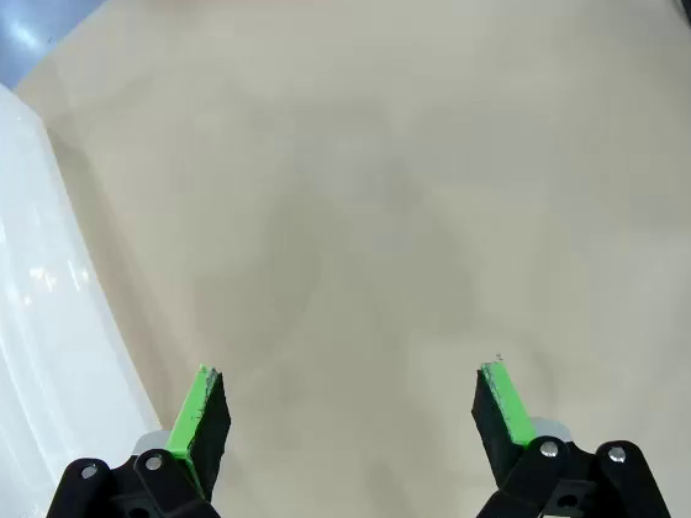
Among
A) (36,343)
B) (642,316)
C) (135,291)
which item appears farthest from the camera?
(135,291)

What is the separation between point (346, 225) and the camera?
250 mm

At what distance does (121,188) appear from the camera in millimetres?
274

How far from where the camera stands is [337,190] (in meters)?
0.253

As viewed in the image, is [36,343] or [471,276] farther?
[471,276]

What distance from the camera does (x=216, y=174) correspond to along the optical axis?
265 millimetres

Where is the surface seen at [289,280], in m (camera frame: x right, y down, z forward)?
(-0.032, 0.012, 0.251)

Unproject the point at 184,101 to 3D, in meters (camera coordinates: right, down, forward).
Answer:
(-0.108, -0.105, 0.275)

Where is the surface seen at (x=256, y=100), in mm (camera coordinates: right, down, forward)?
(-57, -100, 267)

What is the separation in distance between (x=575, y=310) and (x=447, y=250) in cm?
8.2

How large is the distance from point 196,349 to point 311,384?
0.238 feet

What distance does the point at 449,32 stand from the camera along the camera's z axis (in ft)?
0.838

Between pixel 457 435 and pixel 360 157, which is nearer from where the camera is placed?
pixel 457 435

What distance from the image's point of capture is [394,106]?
0.254 meters

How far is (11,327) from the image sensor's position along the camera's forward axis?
5.91 inches

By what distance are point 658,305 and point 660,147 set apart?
10.0cm

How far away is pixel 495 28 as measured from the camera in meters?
0.252

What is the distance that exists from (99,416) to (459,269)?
202mm

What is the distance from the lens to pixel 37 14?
147.5 centimetres

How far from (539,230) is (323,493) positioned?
195 millimetres

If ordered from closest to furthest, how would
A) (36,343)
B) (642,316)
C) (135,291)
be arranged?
1. (36,343)
2. (642,316)
3. (135,291)

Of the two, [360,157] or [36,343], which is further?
[360,157]

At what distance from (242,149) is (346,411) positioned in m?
0.166
